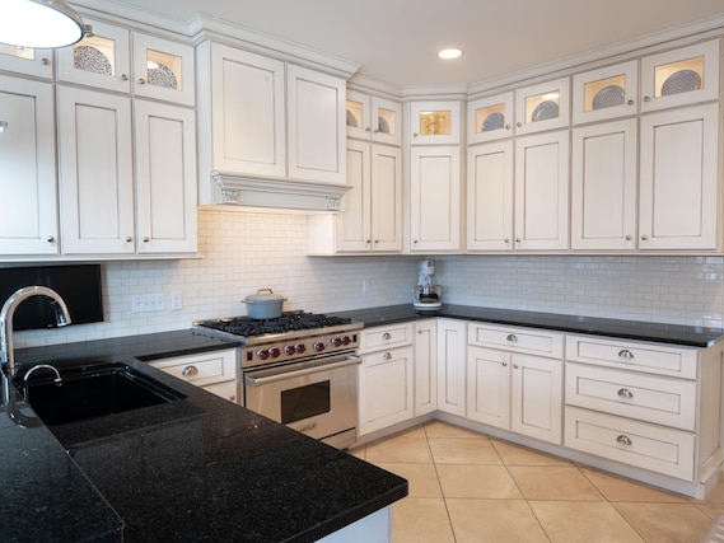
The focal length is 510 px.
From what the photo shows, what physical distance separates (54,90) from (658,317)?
3780 mm

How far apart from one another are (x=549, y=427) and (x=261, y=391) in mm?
1921

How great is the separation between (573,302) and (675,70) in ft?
5.38

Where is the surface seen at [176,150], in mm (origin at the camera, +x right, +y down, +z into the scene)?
(-1036, -673, 2786)

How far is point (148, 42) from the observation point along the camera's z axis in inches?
106

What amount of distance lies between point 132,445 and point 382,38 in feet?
8.85

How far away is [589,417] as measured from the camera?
3.21 metres

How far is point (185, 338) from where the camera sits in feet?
9.34

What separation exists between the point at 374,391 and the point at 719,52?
288 cm

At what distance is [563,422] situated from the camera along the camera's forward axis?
10.9 feet

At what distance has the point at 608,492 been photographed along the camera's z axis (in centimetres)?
295

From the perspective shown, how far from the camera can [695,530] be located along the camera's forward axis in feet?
8.40

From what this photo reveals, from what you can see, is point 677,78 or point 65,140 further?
point 677,78

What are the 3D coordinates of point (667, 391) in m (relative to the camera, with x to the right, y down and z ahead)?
(1.71, 0.67, 2.90)

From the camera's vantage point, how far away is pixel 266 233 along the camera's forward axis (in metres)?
3.62

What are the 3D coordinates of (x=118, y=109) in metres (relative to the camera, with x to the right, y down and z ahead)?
(-1.25, -0.83, 2.57)

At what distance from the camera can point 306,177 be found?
328 centimetres

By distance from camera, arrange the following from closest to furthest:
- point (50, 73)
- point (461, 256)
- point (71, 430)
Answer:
point (71, 430) → point (50, 73) → point (461, 256)

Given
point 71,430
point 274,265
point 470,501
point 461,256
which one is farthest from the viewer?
point 461,256

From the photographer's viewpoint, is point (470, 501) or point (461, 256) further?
point (461, 256)

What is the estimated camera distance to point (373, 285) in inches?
171

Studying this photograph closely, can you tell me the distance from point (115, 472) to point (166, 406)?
48cm

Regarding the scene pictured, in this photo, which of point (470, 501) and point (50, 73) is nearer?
point (50, 73)
